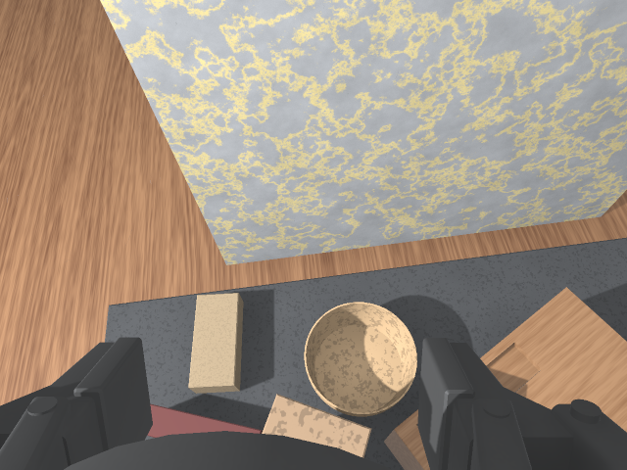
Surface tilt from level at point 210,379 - 0°
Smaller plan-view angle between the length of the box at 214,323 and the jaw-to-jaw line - 87°
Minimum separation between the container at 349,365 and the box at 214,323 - 0.057 m
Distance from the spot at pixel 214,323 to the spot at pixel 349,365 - 0.120 m
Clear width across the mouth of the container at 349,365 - 0.084 m
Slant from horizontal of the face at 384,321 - 82°
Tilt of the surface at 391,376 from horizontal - 0°
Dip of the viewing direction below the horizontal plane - 60°
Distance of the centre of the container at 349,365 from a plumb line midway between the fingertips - 0.078 m
